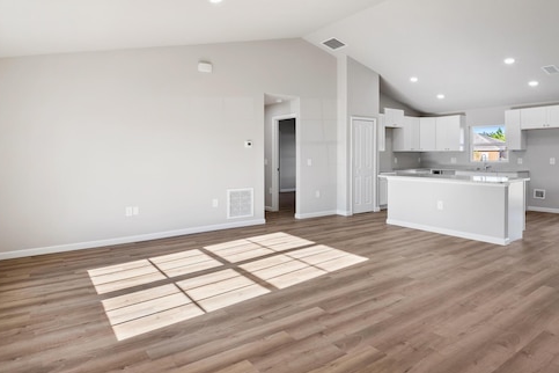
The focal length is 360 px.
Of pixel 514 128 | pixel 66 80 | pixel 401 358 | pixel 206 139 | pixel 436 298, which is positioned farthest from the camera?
pixel 514 128

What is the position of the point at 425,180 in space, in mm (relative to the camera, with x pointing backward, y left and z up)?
(-6004, -2380, 119)

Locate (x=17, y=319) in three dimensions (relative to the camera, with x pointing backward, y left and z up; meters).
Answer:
(-2.76, 2.04, -1.03)

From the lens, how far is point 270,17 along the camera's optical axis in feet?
15.6

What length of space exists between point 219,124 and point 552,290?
4597mm

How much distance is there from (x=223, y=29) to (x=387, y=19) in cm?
265

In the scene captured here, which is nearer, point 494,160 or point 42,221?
point 42,221

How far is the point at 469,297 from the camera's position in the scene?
3.31m

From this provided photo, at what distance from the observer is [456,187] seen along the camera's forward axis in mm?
5591

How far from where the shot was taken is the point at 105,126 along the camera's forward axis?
473 centimetres

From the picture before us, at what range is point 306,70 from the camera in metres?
6.79

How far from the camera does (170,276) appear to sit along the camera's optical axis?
373cm

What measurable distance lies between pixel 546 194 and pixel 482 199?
3.73 metres

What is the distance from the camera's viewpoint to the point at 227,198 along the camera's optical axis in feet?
19.5

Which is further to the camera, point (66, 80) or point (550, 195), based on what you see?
point (550, 195)

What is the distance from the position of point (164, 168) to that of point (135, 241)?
3.66ft

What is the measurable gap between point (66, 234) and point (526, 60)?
24.6ft

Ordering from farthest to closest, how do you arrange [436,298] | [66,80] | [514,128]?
[514,128] → [66,80] → [436,298]

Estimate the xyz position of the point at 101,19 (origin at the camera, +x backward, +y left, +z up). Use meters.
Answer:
(-3.47, 1.83, 1.71)

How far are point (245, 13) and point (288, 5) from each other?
551mm

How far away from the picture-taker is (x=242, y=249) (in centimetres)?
477

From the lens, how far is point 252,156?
614 cm
